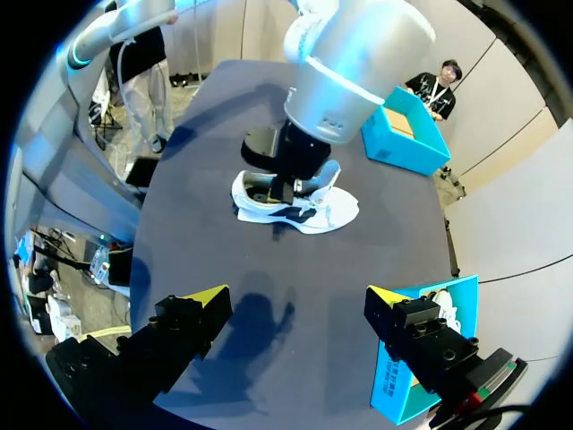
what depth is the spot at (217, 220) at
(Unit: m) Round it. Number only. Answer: 0.41
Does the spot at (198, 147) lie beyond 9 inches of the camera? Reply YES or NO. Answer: YES
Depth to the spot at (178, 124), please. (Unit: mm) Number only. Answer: 478
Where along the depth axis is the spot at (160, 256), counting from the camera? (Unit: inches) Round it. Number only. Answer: 14
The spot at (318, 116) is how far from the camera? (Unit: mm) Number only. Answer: 173
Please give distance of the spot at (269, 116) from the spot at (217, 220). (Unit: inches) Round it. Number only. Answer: 15
